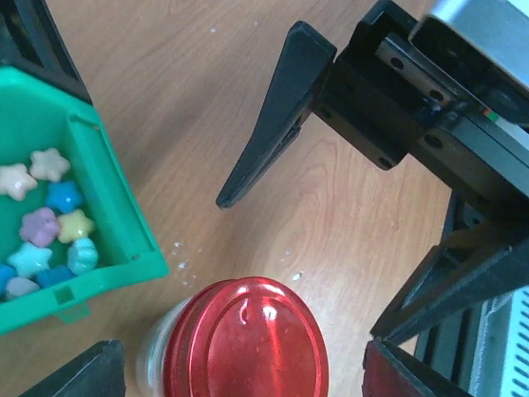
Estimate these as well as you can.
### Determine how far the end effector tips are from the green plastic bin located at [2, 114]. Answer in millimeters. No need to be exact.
187 mm.

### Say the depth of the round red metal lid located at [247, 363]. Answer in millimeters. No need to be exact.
120 mm.

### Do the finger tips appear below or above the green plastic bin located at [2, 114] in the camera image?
Below.

